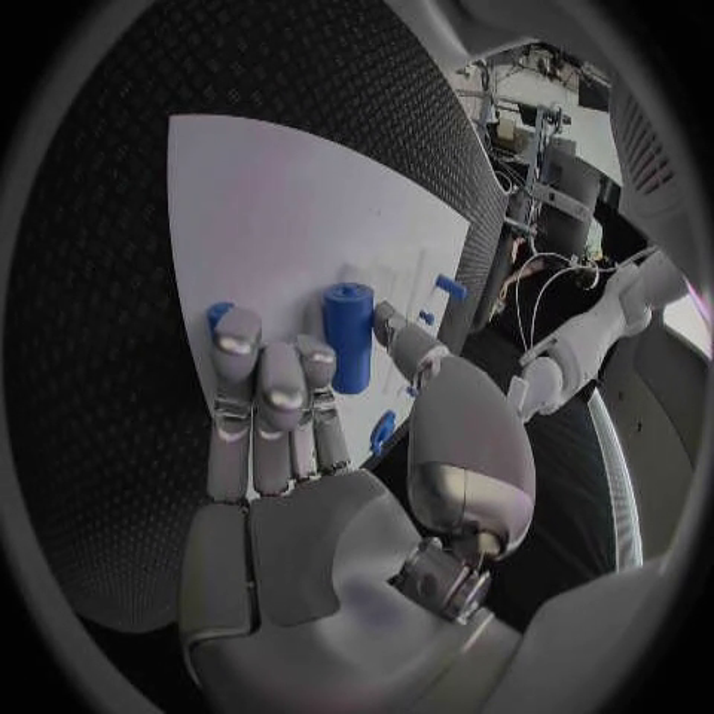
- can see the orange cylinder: No.
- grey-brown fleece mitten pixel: No grey-brown fleece mitten in view.
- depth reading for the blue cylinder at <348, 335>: 140 mm.
